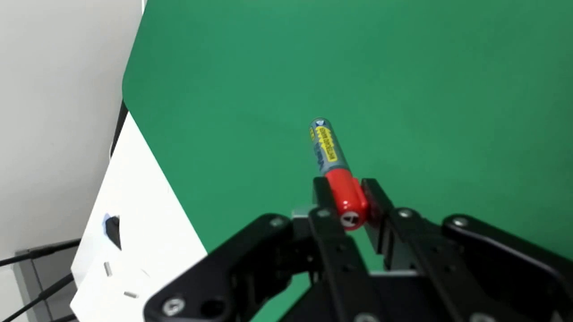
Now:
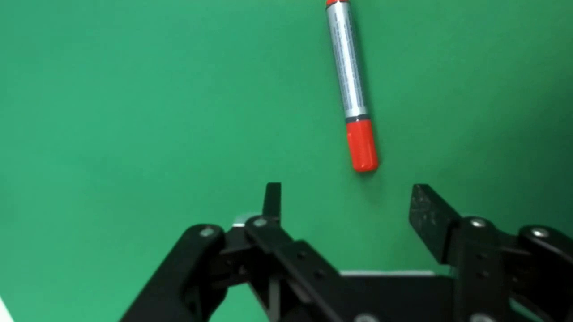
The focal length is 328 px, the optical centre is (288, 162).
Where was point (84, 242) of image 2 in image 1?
[231, 154]
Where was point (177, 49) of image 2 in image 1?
[301, 14]
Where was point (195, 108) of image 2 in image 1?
[313, 56]
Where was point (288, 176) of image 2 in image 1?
[378, 101]
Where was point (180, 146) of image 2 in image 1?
[301, 83]
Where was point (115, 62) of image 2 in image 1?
[256, 26]
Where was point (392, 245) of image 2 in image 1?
[451, 147]
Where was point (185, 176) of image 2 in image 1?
[303, 105]
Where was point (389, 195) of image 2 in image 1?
[452, 111]
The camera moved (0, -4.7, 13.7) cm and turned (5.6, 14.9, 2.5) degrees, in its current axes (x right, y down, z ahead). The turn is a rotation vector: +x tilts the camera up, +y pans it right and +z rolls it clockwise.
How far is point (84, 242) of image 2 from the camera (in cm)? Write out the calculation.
Match in image 1: (231, 154)
Lens distortion: small
Without the rotation = (231, 154) rotated by (-5.6, -14.9, -2.5) degrees = (137, 192)
Disparity in x = 137 - 84 = 53 px
Pixels from centre = 137 - 288 = -151 px
Depth = (focal length · move right - pixels from centre · move ahead) / disparity = (328 · 0 - (-151) · 13.7) / 53 = (0 - (-2068.7)) / 53 = 2068.7 / 53 = 39.0 cm
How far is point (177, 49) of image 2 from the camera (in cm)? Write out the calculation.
Match in image 1: (301, 14)
Lens distortion: small
Without the rotation = (301, 14) rotated by (-5.6, -14.9, -2.5) degrees = (210, 49)
Disparity in x = 210 - 177 = 33 px
Pixels from centre = 210 - 288 = -78 px
Depth = (focal length · move right - pixels from centre · move ahead) / disparity = (328 · 0 - (-78) · 13.7) / 33 = (0 - (-1068.6)) / 33 = 1068.6 / 33 = 32.4 cm
